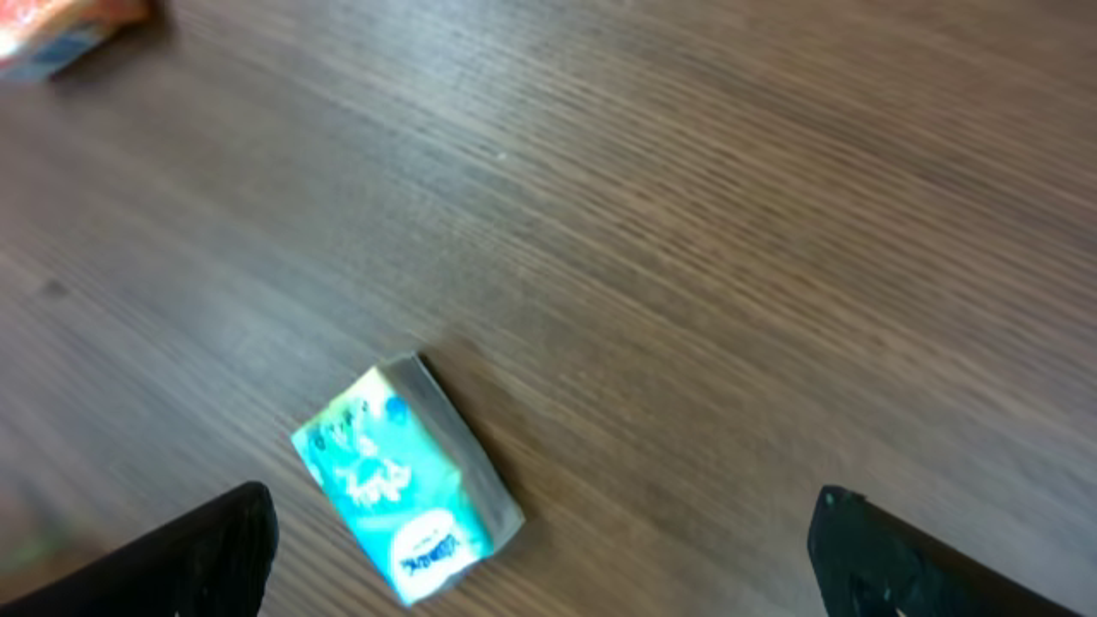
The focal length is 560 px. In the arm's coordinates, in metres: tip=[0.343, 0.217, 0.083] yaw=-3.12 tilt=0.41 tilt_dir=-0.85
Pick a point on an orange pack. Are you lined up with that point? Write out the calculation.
Orange pack: pixel (52, 28)
Going straight down, the gripper lands at: (620, 380)
Offset right in the image ≈ -0.210 m
Offset up in the image ≈ 0.124 m
Image right, in the arm's axes = (cos(yaw), sin(yaw)) = (cos(-3.12), sin(-3.12)) = (-1.000, -0.022)
Image up, in the arm's axes = (-sin(yaw), cos(yaw)) = (0.022, -1.000)
Move = offset right · image right + offset up · image up = -0.210 · (-1.000, -0.022) + 0.124 · (0.022, -1.000) = (0.213, -0.119) m
Target = tip + move = (0.343, 0.217) + (0.213, -0.119) = (0.556, 0.098) m
Distance to move = √(0.213² + (-0.119)²) = 0.244 m
Lined up (within 0.02 m)? 0.244 ≥ 0.02, so no
